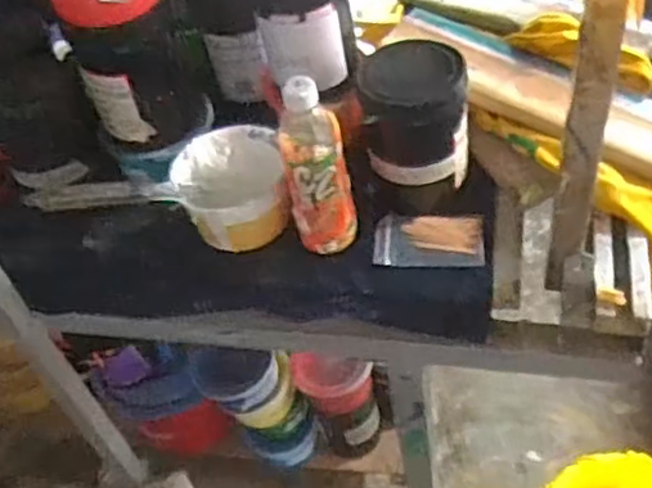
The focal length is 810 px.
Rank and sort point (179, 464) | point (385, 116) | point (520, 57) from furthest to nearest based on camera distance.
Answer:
point (179, 464)
point (520, 57)
point (385, 116)

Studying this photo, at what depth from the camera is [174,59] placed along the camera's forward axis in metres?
0.87

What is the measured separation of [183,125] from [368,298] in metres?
0.28

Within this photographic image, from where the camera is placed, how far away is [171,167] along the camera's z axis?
2.871 feet

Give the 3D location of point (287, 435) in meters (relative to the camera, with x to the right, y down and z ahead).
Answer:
(-0.064, 0.318, 1.342)

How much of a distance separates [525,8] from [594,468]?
0.69m

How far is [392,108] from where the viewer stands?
2.624ft

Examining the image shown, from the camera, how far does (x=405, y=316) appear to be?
32.54 inches

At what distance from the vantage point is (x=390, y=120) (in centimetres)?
80.6

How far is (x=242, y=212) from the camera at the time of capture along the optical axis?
83.9 cm

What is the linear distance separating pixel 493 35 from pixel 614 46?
0.38 meters

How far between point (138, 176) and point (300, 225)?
203 millimetres

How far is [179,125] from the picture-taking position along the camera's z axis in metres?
0.90

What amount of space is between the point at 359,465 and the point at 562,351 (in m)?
0.72

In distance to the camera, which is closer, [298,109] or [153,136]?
[298,109]

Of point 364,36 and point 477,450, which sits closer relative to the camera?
point 364,36

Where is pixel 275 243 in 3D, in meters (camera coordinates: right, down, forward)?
(-0.053, -0.001, 0.867)

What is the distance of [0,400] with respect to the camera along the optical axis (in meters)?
1.53

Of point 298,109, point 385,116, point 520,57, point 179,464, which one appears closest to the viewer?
point 298,109

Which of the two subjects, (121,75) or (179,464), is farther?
(179,464)

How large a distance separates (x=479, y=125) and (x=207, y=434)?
2.600ft

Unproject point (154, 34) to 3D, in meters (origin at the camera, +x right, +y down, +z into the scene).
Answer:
(-0.175, -0.215, 0.837)

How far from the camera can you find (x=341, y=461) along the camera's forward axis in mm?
1409
